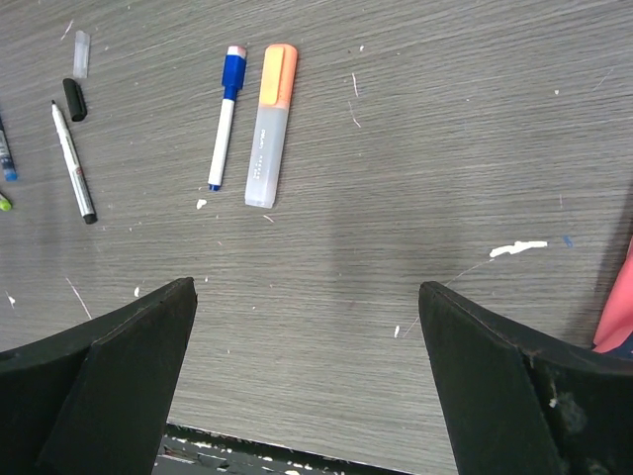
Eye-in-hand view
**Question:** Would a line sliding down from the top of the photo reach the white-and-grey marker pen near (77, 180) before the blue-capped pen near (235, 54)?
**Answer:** no

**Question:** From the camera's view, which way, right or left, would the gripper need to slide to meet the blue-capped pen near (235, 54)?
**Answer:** left

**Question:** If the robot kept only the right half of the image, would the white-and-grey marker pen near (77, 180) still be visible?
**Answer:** no

